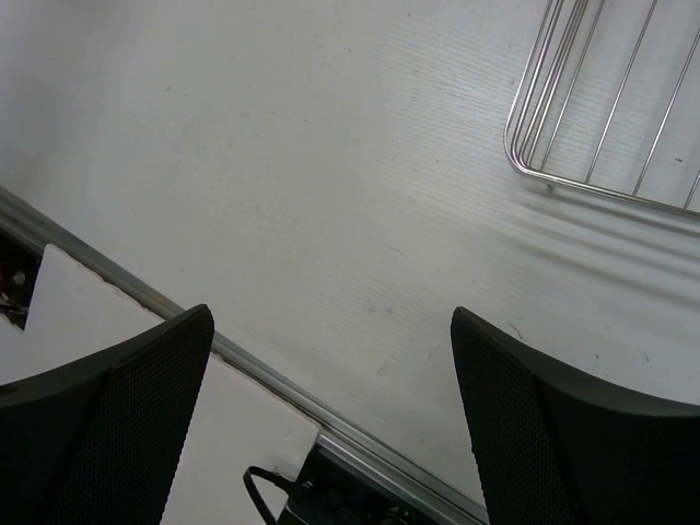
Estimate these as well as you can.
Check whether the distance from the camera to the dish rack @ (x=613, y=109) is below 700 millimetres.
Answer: yes
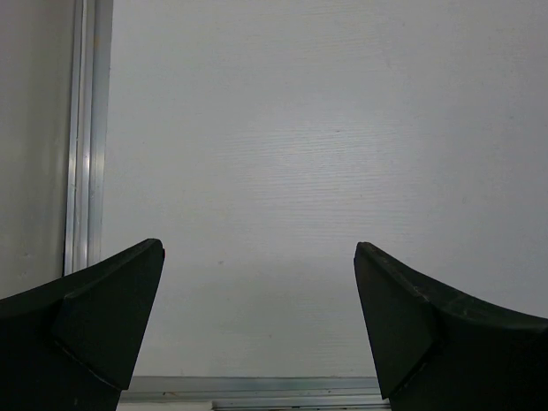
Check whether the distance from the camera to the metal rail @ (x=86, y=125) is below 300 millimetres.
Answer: no
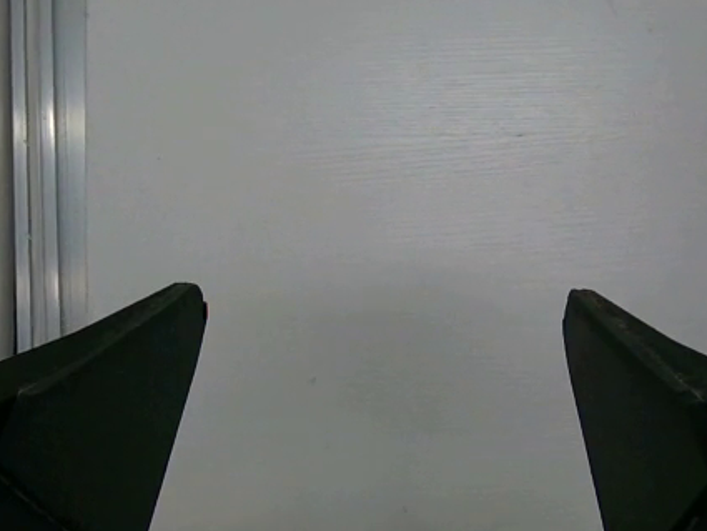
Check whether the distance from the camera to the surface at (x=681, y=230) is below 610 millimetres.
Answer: yes
